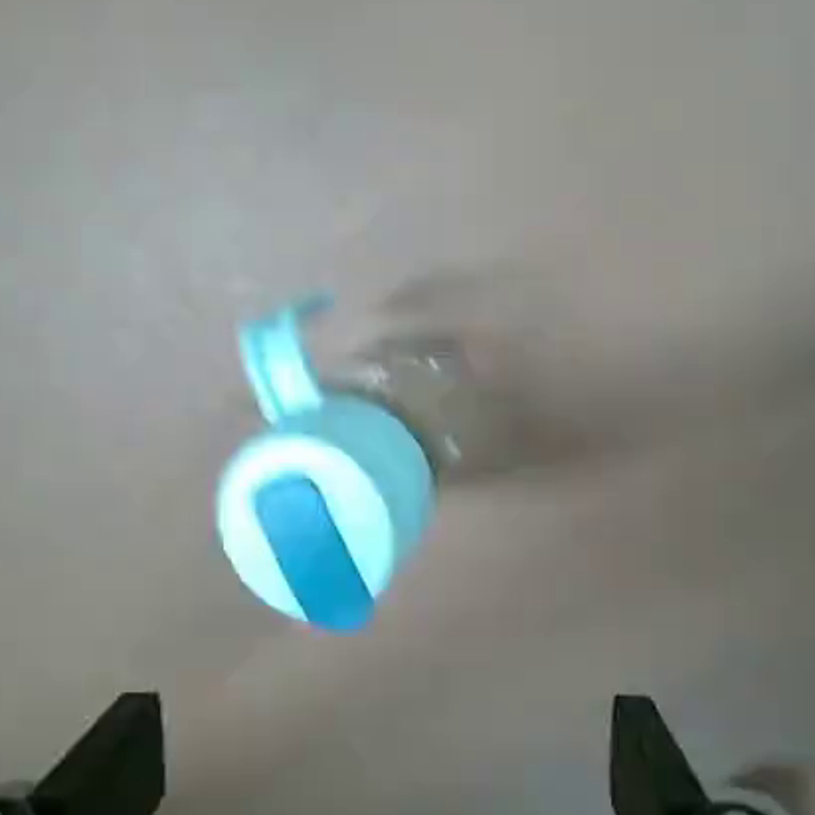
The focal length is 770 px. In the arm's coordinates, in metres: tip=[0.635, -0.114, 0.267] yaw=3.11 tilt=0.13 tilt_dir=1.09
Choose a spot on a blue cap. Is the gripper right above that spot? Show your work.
Blue cap: pixel (325, 497)
Spot straight below the gripper: (454, 430)
Offset right in the picture ≈ -0.030 m
Offset up in the picture ≈ 0.019 m (measured parallel to the ground, though from here the point appears below the landing spot)
Picture right, in the arm's axes = (cos(yaw), sin(yaw)) = (cos(3.11), sin(3.11)) = (-1.000, 0.032)
Picture up, in the arm's axes = (-sin(yaw), cos(yaw)) = (-0.032, -1.000)
Move = offset right · picture right + offset up · picture up = -0.030 · (-1.000, 0.032) + 0.019 · (-0.032, -1.000) = (0.029, -0.020) m
Goal = tip + move = (0.635, -0.114) + (0.029, -0.020) = (0.664, -0.134) m
Distance to move = √(0.029² + (-0.020)²) = 0.035 m
Lined up (within 0.02 m)? 0.035 ≥ 0.02, so no
